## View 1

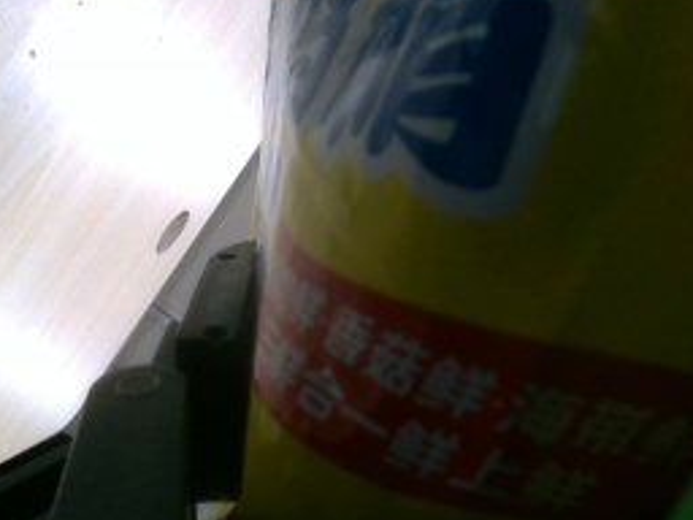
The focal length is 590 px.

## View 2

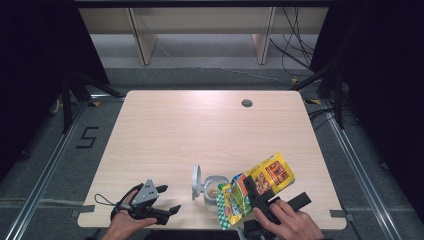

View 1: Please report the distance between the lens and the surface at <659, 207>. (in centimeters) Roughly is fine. The surface at <659, 207> has a depth from the camera of 5 cm.
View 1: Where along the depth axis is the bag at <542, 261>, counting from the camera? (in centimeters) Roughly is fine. From the lens, the bag at <542, 261> is about 5 cm away.
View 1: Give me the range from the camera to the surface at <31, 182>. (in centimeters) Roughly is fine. The surface at <31, 182> appears at a camera distance of 26 cm.
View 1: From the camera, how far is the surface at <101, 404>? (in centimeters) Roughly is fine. The surface at <101, 404> sits 7 cm from the camera.
